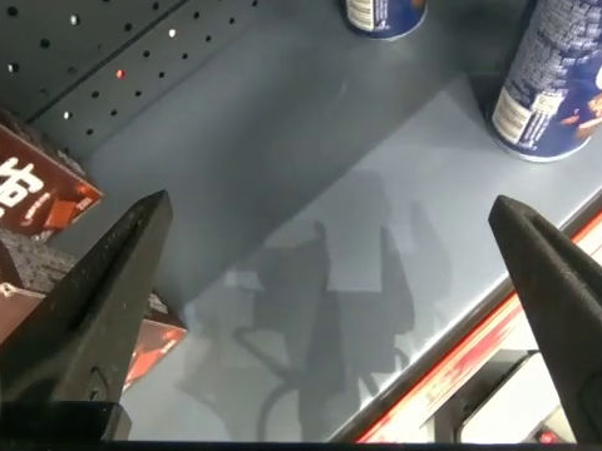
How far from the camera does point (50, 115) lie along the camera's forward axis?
0.957 feet

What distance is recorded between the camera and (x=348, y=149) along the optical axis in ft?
0.98

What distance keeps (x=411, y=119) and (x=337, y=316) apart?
0.498 ft

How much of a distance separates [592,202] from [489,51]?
0.13 metres

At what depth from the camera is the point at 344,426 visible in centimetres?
23.7

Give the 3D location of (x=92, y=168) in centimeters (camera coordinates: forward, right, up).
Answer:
(32.7, -16.6, 4.5)

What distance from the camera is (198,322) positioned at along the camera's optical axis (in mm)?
270

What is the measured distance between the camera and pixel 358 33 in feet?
1.10

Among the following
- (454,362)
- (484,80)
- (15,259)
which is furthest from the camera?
(484,80)

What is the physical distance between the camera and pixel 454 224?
0.27 metres

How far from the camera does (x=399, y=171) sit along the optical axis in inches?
11.36

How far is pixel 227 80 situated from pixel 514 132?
0.712ft

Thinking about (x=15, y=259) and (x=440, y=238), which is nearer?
(x=15, y=259)

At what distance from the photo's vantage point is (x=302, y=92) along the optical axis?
0.32 metres

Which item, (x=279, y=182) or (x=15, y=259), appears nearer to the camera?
(x=15, y=259)

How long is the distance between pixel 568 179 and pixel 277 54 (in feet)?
0.77

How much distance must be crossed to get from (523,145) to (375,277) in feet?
0.41

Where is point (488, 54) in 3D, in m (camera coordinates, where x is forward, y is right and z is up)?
(0.314, 0.142, 0.129)

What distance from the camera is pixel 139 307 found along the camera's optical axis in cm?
9.8

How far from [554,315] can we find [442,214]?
7.32 inches

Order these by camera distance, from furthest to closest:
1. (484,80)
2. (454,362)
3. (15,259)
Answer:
1. (484,80)
2. (454,362)
3. (15,259)

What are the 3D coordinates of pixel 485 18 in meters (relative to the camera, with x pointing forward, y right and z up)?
(0.326, 0.145, 0.163)

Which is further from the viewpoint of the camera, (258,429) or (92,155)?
(92,155)
